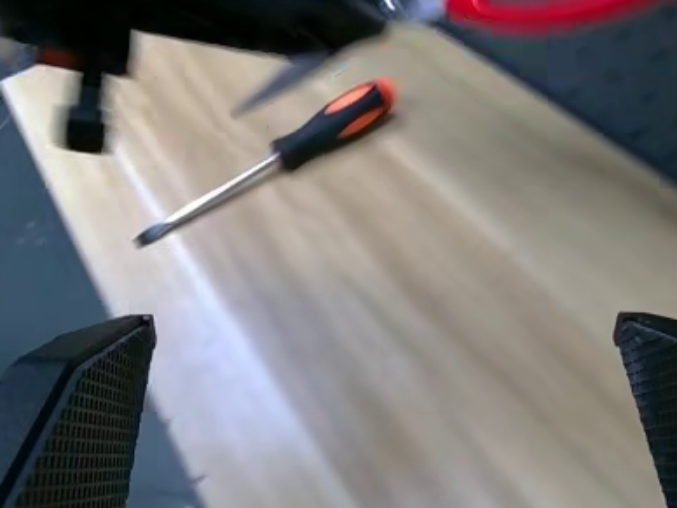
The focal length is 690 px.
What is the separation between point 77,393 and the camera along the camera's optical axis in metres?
0.073

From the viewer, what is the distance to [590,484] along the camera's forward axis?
0.274m

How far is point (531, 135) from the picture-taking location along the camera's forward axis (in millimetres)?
419

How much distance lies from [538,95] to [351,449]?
0.933ft

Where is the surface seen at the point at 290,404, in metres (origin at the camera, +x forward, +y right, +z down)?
(0.310, -0.022, 0.068)

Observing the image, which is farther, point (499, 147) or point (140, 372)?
point (499, 147)

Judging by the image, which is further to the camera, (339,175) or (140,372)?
(339,175)

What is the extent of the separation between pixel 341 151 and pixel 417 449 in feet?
0.666

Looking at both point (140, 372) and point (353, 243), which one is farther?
point (353, 243)

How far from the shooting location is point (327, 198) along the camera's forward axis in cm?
39.9

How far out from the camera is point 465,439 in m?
0.292

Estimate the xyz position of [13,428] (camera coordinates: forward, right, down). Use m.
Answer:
(0.066, -0.032, 0.017)

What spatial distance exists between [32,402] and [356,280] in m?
0.289

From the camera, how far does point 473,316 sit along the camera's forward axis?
33.3 cm

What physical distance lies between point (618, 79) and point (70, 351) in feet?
1.271

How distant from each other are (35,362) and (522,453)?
0.248 meters

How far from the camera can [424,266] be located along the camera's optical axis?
357 mm

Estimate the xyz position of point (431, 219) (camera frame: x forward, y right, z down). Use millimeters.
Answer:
(380, 52, -19)

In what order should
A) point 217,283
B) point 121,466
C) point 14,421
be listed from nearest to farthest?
point 14,421
point 121,466
point 217,283

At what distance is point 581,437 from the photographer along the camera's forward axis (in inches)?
11.35

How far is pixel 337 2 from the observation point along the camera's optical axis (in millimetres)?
203

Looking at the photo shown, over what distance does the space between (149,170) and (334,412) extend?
0.214 m

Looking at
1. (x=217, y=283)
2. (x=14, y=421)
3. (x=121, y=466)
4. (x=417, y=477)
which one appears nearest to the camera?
(x=14, y=421)
